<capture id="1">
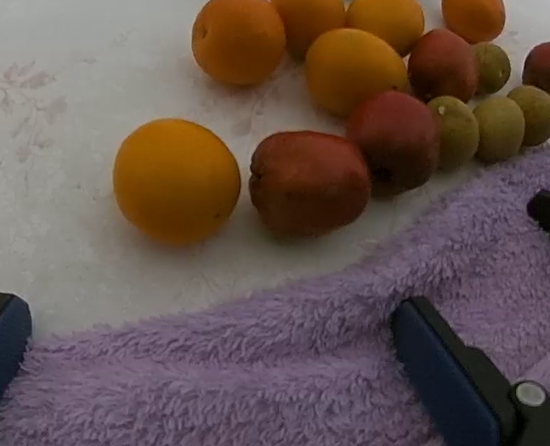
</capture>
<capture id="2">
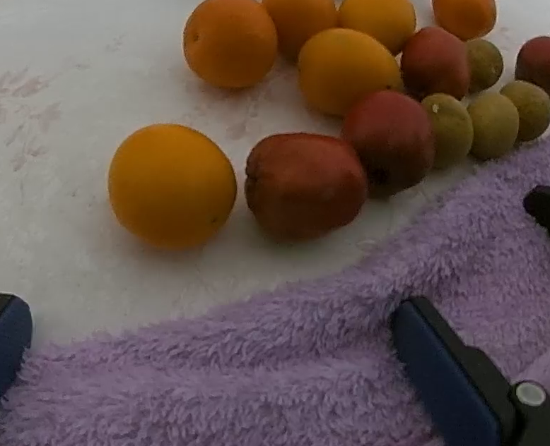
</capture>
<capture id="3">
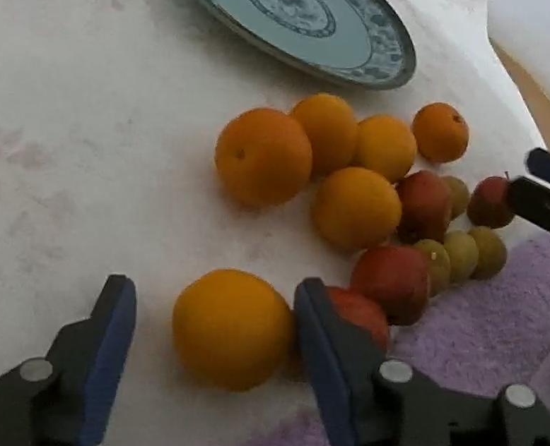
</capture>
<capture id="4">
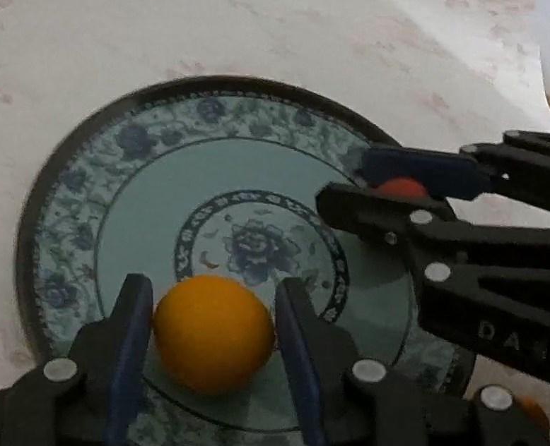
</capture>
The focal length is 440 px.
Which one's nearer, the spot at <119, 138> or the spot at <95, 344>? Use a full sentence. Of the spot at <119, 138> and the spot at <95, 344>, the lower depth value goes to the spot at <95, 344>.
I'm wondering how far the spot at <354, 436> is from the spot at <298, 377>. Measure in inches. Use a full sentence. Between the spot at <298, 377> and the spot at <354, 436>, the distance is 1 inch.
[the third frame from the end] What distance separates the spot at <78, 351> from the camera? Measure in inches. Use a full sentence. The depth of the spot at <78, 351> is 4 inches.
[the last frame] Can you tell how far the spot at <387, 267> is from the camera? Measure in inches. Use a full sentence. The spot at <387, 267> appears at a camera distance of 7 inches.
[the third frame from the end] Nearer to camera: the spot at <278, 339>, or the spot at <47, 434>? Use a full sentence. Of the spot at <278, 339> and the spot at <47, 434>, the one in front from the camera's view is the spot at <47, 434>.
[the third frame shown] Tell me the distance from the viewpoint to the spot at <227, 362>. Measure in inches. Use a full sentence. The camera's distance to the spot at <227, 362> comes out to 4 inches.
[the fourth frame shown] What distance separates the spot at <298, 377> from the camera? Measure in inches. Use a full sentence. From the lens, the spot at <298, 377> is about 4 inches away.
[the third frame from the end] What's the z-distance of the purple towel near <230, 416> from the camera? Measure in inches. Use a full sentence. The depth of the purple towel near <230, 416> is 3 inches.
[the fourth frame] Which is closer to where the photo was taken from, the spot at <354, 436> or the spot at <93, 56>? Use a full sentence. Looking at the spot at <354, 436> and the spot at <93, 56>, the camera sits closer to the spot at <354, 436>.
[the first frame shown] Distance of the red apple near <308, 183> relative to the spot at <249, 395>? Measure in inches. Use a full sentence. The direct distance between the spot at <249, 395> and the red apple near <308, 183> works out to 2 inches.
